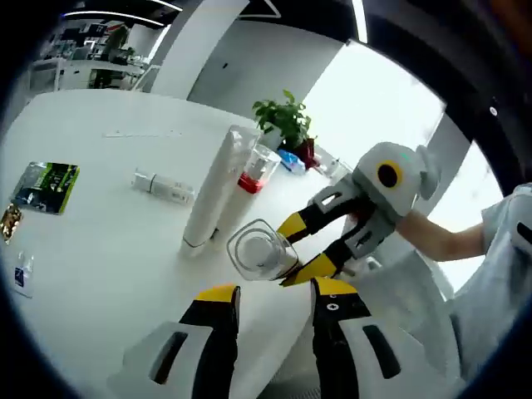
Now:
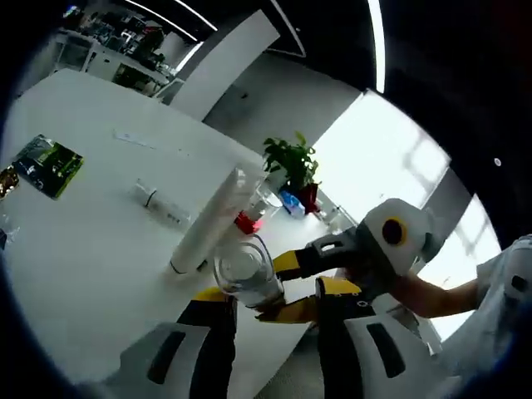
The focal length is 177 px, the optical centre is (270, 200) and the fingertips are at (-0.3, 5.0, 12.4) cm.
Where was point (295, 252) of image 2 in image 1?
[299, 213]
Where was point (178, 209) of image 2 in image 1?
[181, 186]
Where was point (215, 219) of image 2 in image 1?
[219, 184]
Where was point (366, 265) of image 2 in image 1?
[369, 207]
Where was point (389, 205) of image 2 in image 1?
[380, 149]
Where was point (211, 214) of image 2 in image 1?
[215, 180]
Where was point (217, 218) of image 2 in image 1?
[221, 183]
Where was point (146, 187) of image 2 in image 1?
[146, 174]
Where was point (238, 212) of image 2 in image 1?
[239, 174]
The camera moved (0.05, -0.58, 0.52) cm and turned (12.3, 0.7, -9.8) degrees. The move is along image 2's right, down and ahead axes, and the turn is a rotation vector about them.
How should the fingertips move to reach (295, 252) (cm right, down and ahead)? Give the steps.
Match in image 1: (299, 213)
Lens distortion: small
With the camera's turn undone = (299, 213) rotated by (-12.3, -0.7, 9.8) degrees = (292, 257)
Disparity in y = 257 - 252 = 5 px, too small to triangulate
Depth by eye ≈ 16.0 cm
Right of the camera ≈ 2.4 cm
Down from the camera ≈ 4.9 cm
Offset = (right, down, depth) - fingertips = (2.4, 4.9, 16.0) - (-0.3, 5.0, 12.4) = (2.7, -0.1, 3.6) cm
Would closing now pinch that exact spot? no
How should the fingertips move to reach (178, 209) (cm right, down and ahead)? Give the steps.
Match in image 1: (181, 186)
Lens distortion: small
With the camera's turn undone = (181, 186) rotated by (-12.3, -0.7, 9.8) degrees = (179, 209)
Disparity in x = 179 - 178 = 1 px, too small to triangulate
Depth by eye ≈ 27.5 cm
Right of the camera ≈ -15.8 cm
Down from the camera ≈ 1.5 cm
Offset = (right, down, depth) - fingertips = (-15.8, 1.5, 27.5) - (-0.3, 5.0, 12.4) = (-15.5, -3.5, 15.1) cm
Would closing now pinch that exact spot? no
